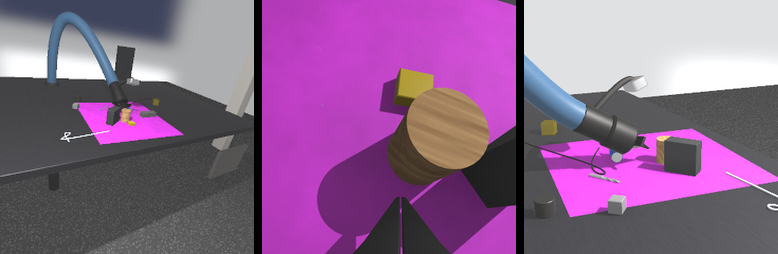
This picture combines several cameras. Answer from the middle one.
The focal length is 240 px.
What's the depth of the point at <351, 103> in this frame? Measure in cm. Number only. 18
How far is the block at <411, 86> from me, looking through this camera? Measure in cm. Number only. 17
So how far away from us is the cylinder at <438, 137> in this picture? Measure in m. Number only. 0.12
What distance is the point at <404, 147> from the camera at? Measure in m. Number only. 0.13
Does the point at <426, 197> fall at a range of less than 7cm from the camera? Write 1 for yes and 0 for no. 0
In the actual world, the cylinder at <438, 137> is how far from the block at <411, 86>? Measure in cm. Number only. 6
